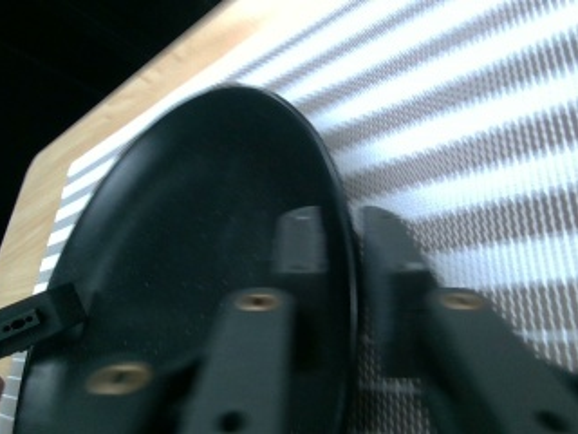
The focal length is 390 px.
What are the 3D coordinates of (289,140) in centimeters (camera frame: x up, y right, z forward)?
(2.7, 0.1, 14.0)

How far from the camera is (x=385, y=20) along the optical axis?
155 mm

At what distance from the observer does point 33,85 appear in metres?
1.144

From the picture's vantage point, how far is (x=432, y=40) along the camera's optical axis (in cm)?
13.6

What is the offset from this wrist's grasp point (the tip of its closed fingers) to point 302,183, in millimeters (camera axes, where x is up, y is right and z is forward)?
(18, -9, 21)

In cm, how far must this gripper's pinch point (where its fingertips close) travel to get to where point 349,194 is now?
2.8

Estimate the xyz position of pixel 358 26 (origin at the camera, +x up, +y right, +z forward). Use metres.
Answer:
(0.081, 0.030, 0.165)

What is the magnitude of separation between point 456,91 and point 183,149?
0.440ft

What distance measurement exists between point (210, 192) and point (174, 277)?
4.5 cm

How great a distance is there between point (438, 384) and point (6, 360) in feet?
1.245

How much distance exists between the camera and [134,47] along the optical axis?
1.359 metres

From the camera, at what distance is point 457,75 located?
4.91 inches

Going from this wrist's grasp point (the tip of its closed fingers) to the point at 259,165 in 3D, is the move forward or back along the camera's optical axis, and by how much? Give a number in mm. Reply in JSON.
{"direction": "forward", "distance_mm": 53}

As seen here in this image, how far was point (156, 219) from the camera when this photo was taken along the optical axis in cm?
21.4

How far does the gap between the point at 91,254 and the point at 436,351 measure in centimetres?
21.9

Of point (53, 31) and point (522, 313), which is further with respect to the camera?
point (53, 31)

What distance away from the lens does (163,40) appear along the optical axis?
1.426m

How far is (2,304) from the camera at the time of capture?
384 mm

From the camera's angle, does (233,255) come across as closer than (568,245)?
No

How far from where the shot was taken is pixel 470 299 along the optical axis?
70mm

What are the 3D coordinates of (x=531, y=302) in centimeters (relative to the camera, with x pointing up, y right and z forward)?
(-2.1, 5.8, 9.1)

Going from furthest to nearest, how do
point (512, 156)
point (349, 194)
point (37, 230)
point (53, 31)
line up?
point (53, 31), point (37, 230), point (349, 194), point (512, 156)

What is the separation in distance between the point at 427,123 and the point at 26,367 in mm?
242

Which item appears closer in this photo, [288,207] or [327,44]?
[288,207]

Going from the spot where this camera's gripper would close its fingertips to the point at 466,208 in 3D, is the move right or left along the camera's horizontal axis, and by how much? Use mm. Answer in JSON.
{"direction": "right", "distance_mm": 37}

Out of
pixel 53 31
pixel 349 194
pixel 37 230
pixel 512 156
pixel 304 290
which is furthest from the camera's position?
pixel 53 31
